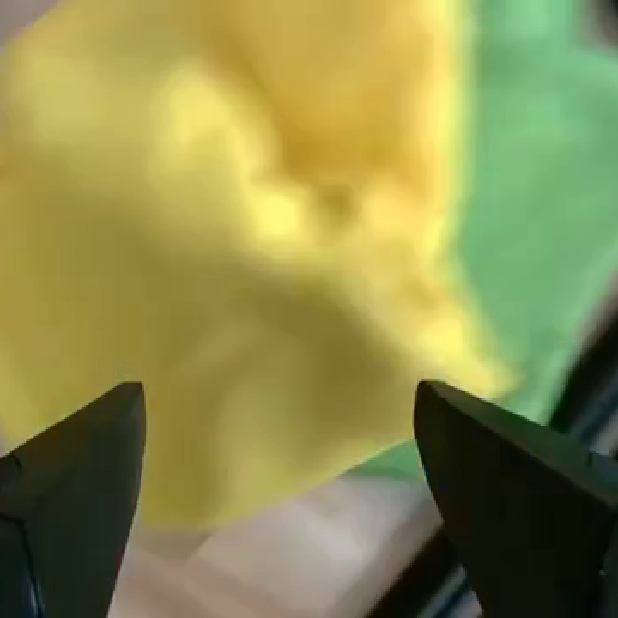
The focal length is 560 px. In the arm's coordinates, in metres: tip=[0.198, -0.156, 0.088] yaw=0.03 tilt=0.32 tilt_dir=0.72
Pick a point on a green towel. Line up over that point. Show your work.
Green towel: at (574, 105)
Where the gripper would land: (200, 323)
Error right in the picture ≈ 0.116 m
Error up in the picture ≈ 0.074 m
Picture right, in the arm's axes = (cos(yaw), sin(yaw)) = (cos(0.03), sin(0.03)) = (1.000, 0.030)
Picture up, in the arm's axes = (-sin(yaw), cos(yaw)) = (-0.030, 1.000)
Move = error right · picture right + error up · picture up = 0.116 · (1.000, 0.030) + 0.074 · (-0.030, 1.000) = (0.114, 0.077) m
New position = tip + move = (0.198, -0.156) + (0.114, 0.077) = (0.312, -0.079) m
Distance to move = √(0.114² + 0.077²) = 0.138 m
Lined up before the move (within 0.02 m)? 0.138 ≥ 0.02, so no
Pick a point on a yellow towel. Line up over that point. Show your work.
Yellow towel: at (177, 237)
Where the gripper would land: (200, 323)
Error right in the picture ≈ -0.014 m
Error up in the picture ≈ 0.031 m
Picture right, in the arm's axes = (cos(yaw), sin(yaw)) = (cos(0.03), sin(0.03)) = (1.000, 0.030)
Picture up, in the arm's axes = (-sin(yaw), cos(yaw)) = (-0.030, 1.000)
Move = error right · picture right + error up · picture up = -0.014 · (1.000, 0.030) + 0.031 · (-0.030, 1.000) = (-0.015, 0.031) m
New position = tip + move = (0.198, -0.156) + (-0.015, 0.031) = (0.183, -0.125) m
Distance to move = √((-0.015)² + 0.031²) = 0.034 m
Lined up before the move (within 0.02 m)? 0.034 ≥ 0.02, so no
